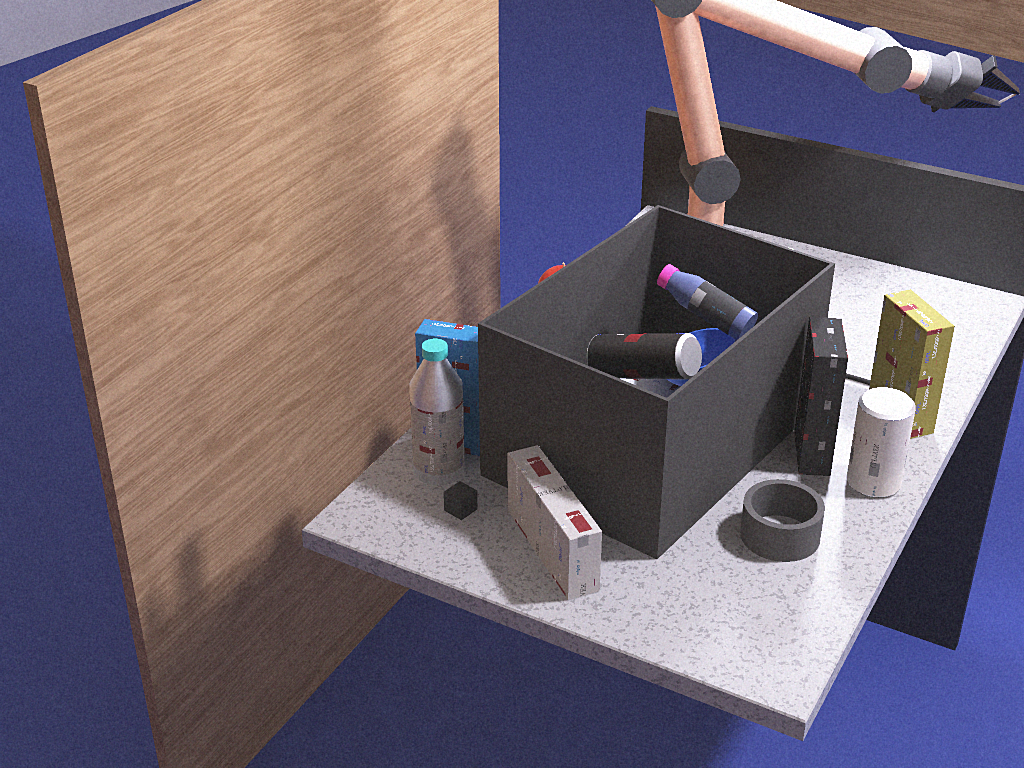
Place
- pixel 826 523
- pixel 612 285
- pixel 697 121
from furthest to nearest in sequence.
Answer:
pixel 697 121 > pixel 612 285 > pixel 826 523

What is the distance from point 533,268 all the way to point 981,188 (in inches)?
66.80

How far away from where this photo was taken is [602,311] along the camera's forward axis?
1900 mm

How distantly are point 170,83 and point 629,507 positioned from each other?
739mm

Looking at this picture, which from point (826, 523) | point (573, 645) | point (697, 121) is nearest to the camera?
point (573, 645)

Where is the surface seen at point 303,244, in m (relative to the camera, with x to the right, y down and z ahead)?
(-0.297, -0.199, 2.077)

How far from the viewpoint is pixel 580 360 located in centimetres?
189.8

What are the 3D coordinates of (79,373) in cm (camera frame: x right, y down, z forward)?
(-97.7, -2.4, 329.2)

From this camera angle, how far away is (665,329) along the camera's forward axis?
6.610ft

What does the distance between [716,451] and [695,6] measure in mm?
657

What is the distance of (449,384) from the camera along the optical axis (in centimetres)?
172.0

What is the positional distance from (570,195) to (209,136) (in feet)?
7.48

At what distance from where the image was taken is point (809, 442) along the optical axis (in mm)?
1775

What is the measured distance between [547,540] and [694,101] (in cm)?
76.1

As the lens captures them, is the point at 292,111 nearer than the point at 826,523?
No

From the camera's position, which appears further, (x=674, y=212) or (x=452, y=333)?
(x=674, y=212)

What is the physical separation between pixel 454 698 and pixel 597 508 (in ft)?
2.89

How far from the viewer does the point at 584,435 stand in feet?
5.42

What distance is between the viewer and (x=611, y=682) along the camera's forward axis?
2.49 meters

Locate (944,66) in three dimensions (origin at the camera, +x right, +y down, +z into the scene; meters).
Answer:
(0.626, -0.460, 2.111)

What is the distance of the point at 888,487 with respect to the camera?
1.75 meters

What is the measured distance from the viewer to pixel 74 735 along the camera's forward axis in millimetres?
2394
